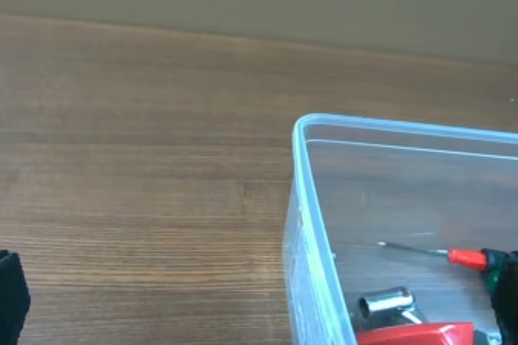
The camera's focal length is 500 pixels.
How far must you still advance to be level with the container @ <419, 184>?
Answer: Close to 195 millimetres.
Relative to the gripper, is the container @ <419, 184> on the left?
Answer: no
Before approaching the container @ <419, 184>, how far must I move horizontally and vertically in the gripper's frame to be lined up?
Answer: You'd move 101 millimetres to the right and 118 millimetres down.
